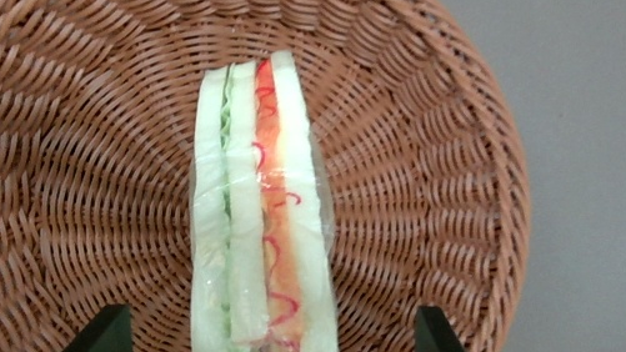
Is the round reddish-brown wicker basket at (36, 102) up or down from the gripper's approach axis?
For pointing at the round reddish-brown wicker basket at (36, 102), the required vertical shift in the tool frame is up.
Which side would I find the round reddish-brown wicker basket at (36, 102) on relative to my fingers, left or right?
To line up with the round reddish-brown wicker basket at (36, 102), the gripper must shift left.
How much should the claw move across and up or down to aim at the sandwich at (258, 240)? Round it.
To point right at the sandwich at (258, 240), I need to shift 1 cm left and 2 cm up.
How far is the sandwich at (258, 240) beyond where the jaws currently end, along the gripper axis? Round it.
The remaining forward travel before the fingers are even with the sandwich at (258, 240) is 1 cm.
